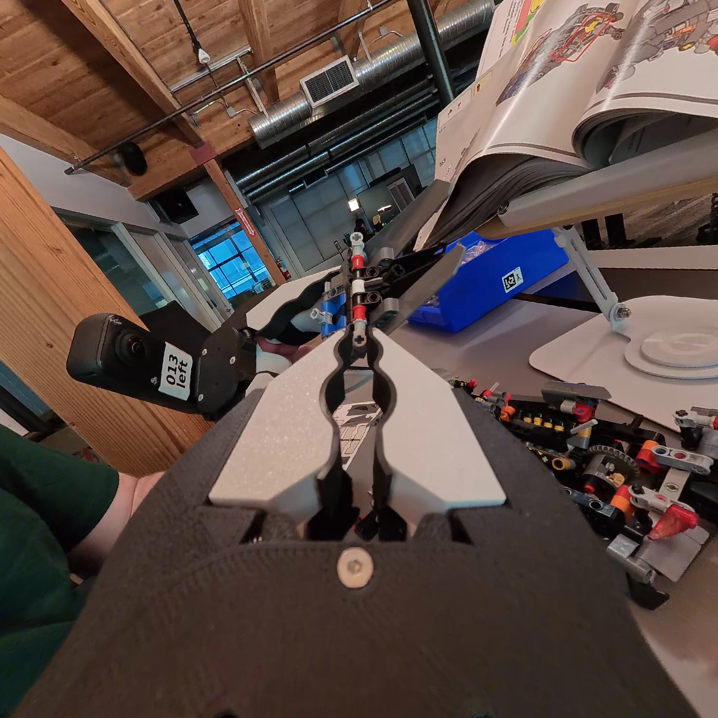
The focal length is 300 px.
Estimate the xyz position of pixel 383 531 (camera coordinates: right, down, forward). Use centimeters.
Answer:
(2.0, 14.0, 24.4)

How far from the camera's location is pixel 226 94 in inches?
162.70

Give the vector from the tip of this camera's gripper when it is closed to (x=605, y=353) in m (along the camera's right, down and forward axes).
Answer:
(0.252, 0.009, 0.155)

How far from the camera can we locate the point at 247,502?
63 mm

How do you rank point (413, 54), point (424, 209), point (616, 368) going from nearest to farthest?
point (424, 209)
point (616, 368)
point (413, 54)

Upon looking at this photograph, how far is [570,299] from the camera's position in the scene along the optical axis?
17.26 inches

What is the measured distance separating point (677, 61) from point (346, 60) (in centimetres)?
509.4

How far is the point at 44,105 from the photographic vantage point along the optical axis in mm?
3000

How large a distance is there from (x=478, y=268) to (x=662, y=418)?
329 mm

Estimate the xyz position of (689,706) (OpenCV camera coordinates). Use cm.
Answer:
(4.4, 4.6, 4.0)

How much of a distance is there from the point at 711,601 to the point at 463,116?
1.562ft

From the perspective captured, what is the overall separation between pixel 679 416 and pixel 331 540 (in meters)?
0.260

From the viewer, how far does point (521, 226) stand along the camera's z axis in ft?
0.911

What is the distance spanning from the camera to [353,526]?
0.272 metres

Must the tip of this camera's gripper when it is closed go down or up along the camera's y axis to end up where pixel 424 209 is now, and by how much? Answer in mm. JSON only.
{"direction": "up", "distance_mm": 58}

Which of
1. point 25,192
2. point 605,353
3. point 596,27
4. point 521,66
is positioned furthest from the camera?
point 25,192

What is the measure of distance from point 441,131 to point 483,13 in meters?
5.670

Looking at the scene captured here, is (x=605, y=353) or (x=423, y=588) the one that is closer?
(x=423, y=588)

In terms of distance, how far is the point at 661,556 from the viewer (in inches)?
5.54

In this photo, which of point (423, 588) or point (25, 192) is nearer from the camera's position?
point (423, 588)

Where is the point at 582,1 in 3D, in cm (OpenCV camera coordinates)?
(15.4, -24.6, 20.7)

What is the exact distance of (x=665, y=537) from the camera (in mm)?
132

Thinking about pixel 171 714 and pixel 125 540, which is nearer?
pixel 171 714

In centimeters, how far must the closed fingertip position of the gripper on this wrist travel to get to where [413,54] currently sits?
564.1

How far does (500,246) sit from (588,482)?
0.406 metres

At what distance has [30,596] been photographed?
235 mm

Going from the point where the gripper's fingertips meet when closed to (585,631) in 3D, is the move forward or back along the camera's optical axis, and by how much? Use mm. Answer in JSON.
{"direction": "back", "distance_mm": 109}
